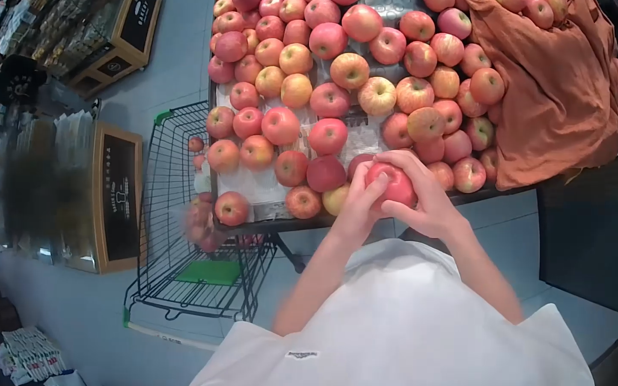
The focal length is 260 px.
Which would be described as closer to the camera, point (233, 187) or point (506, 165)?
point (506, 165)

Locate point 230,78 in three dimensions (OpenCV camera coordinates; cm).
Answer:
(-20.2, -28.8, 59.9)

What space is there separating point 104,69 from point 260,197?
77.79 inches

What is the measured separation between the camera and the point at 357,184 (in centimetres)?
38.6

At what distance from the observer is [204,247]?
1.06 meters

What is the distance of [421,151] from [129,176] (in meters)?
1.72

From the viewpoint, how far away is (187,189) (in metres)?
1.12

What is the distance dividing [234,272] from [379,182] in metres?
0.76

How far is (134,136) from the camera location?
1.52 m

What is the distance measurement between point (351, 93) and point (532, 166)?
46.0 cm

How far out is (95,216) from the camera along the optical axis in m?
1.15

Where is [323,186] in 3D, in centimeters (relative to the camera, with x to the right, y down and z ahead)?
(2.9, -1.3, 51.7)

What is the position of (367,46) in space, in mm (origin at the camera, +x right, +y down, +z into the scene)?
(129, -318, 500)

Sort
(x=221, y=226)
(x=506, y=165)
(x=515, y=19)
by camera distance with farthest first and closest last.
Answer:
(x=221, y=226)
(x=506, y=165)
(x=515, y=19)

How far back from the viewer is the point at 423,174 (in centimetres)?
34.1

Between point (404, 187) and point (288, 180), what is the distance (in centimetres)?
25.4

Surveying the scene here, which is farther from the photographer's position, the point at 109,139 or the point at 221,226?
the point at 109,139

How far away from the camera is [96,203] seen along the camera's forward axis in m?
1.19

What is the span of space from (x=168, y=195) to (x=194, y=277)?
359 millimetres

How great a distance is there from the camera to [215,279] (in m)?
0.88

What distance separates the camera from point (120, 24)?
1.25 m

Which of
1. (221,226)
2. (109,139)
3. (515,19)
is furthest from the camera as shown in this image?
(109,139)
